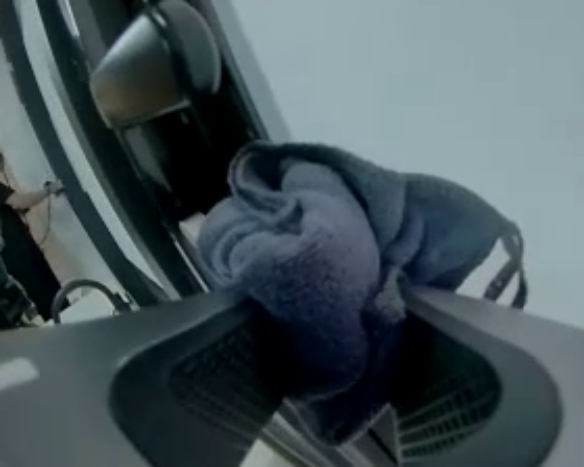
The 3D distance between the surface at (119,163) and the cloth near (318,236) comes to 18 centimetres.
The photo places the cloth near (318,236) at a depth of 9 centimetres.
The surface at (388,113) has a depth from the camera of 11 centimetres.
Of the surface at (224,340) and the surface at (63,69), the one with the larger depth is the surface at (63,69).
